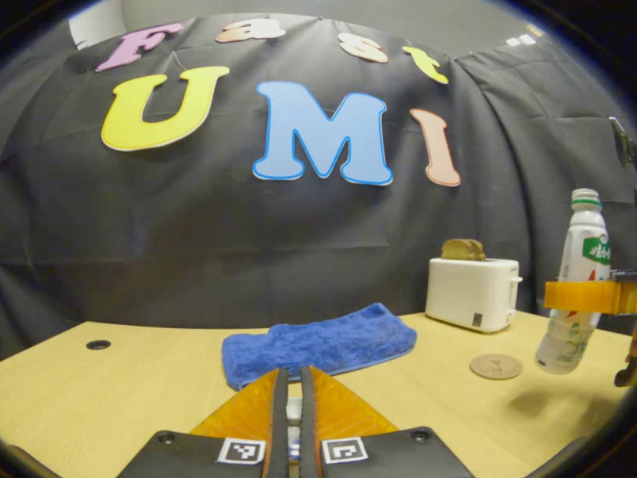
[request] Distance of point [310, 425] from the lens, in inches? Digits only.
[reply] 2.7
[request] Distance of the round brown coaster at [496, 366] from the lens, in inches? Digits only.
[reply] 11.4
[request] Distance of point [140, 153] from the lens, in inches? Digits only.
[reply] 18.5
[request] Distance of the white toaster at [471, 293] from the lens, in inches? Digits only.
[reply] 19.2
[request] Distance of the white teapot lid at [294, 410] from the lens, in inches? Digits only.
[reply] 3.1
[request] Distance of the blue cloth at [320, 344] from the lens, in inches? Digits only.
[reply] 15.6
